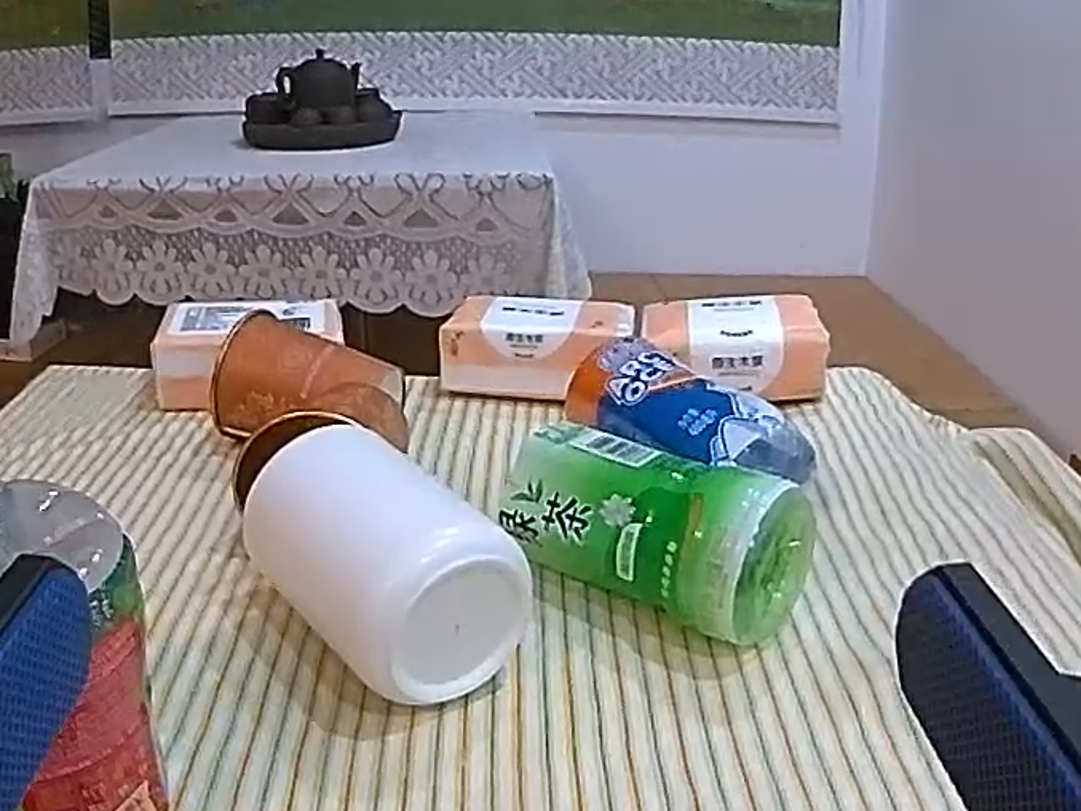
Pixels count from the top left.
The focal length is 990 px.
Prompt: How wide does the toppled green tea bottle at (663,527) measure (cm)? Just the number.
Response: 5.9

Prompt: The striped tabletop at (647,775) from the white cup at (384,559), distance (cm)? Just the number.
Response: 11.5

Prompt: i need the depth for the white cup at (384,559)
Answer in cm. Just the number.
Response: 31.2

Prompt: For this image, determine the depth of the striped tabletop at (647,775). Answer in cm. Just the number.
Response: 29.7

